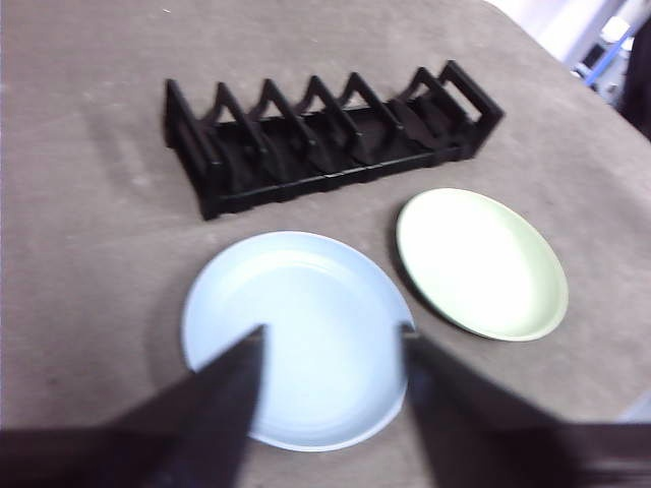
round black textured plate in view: no
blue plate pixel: (x=294, y=334)
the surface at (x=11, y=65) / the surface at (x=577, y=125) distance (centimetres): 83.0
